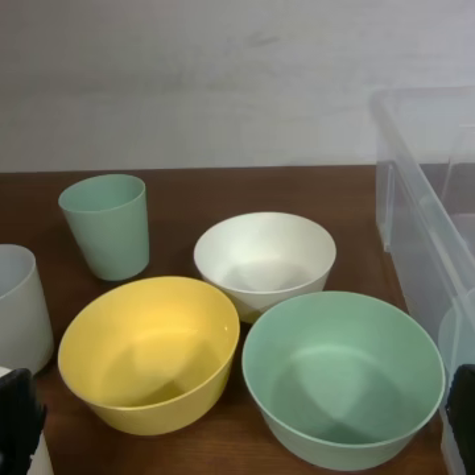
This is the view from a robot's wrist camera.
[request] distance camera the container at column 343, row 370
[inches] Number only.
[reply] 12.0
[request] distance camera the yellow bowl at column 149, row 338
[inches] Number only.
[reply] 12.4
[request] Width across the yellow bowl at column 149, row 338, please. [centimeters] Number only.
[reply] 10.5
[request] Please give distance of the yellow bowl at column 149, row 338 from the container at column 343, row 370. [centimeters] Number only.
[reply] 14.2
